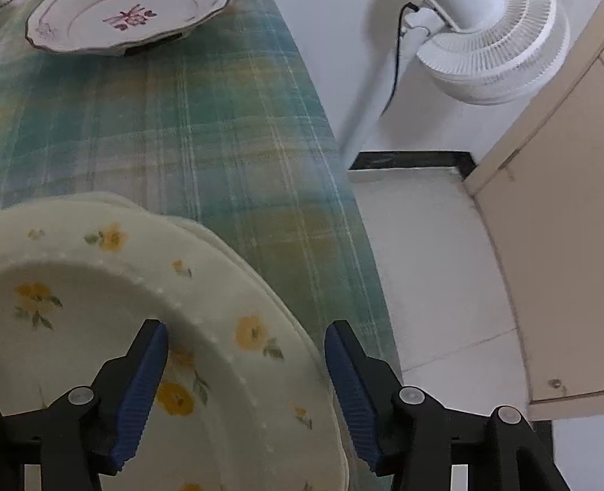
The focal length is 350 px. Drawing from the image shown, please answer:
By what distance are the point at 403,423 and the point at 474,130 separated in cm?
115.6

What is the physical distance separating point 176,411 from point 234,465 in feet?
0.10

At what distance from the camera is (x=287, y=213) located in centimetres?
17.6

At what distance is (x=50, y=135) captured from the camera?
6.60 inches

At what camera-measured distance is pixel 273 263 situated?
16.4 centimetres

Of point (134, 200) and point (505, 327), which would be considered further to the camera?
point (505, 327)

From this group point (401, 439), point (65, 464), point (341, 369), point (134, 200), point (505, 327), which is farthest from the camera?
point (505, 327)

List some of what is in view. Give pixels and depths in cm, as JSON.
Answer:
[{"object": "pink-flowered plate", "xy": [130, 4], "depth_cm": 22.9}, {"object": "white fan", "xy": [474, 16], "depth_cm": 36.9}]

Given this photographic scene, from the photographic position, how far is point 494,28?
0.37m

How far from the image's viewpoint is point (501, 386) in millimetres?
930

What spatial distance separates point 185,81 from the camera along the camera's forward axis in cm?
20.3

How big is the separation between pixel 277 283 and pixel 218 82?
0.459 ft

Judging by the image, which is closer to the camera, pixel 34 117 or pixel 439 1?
pixel 34 117

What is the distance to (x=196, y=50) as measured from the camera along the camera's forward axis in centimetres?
21.9

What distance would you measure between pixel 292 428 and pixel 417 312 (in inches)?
37.59

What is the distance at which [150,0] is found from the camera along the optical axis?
0.23 metres

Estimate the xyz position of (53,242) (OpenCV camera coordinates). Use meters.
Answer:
(-0.092, -0.001, 0.106)

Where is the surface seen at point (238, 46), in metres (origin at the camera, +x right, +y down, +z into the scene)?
(-0.043, -0.150, 0.228)
